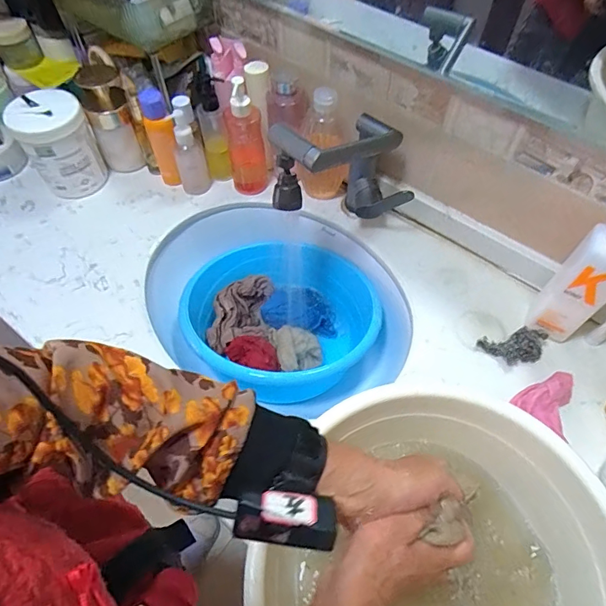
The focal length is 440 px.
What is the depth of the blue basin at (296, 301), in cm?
74.5
